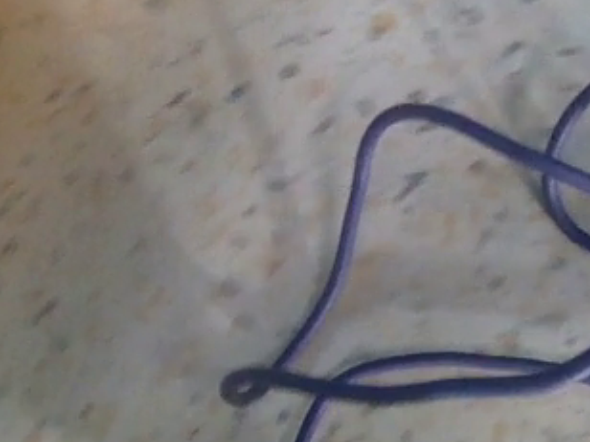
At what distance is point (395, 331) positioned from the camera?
0.096m

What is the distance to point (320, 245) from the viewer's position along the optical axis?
9.9 cm

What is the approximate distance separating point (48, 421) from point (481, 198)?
65mm

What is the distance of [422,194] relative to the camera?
0.099m

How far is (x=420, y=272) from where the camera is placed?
0.318 ft

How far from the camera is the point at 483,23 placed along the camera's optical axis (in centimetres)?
10.1

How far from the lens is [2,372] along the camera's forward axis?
10.0cm

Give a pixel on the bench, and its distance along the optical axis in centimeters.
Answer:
(104, 180), 10.3 centimeters

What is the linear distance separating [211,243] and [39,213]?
0.025 meters

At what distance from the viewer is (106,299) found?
0.329 ft

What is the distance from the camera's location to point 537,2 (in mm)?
101

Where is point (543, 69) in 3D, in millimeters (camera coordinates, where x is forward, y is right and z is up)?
(100, 33, 20)

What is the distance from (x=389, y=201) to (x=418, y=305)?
0.55 inches

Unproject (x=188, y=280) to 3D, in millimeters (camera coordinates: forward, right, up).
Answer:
(100, -14, -8)
